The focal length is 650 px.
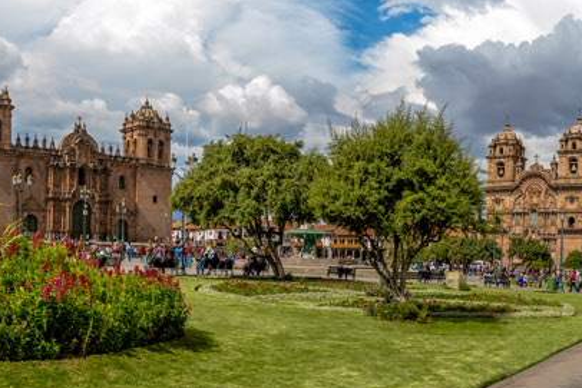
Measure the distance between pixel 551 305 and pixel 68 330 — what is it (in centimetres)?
1824

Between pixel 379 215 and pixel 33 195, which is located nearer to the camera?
pixel 379 215

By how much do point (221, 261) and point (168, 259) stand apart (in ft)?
15.4

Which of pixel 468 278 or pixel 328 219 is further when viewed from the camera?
pixel 468 278

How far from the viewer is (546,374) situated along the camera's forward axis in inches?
412

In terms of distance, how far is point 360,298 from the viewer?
67.5ft

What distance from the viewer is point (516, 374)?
10353 millimetres

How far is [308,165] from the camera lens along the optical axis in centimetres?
2858

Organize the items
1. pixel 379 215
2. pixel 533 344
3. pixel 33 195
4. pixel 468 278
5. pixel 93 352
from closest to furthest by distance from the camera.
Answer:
1. pixel 93 352
2. pixel 533 344
3. pixel 379 215
4. pixel 468 278
5. pixel 33 195

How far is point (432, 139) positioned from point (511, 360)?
6.96 m

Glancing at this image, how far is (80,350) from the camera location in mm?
8812

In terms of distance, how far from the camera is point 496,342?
13252mm

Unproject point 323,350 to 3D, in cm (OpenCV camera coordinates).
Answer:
(59, 275, 1130)

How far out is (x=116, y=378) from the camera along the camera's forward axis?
26.8ft

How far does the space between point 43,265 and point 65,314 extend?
2239mm

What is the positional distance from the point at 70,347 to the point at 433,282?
32.5 metres

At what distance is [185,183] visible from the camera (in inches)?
1195

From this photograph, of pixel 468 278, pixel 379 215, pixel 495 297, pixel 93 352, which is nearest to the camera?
pixel 93 352

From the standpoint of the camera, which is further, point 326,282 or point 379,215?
point 326,282

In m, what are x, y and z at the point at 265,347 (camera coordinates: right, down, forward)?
(-0.41, 2.65, 11.18)

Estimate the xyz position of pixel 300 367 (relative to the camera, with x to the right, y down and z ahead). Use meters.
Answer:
(0.16, 2.63, 9.79)

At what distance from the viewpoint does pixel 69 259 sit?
11.3 m

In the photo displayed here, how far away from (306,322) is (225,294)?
22.7 feet
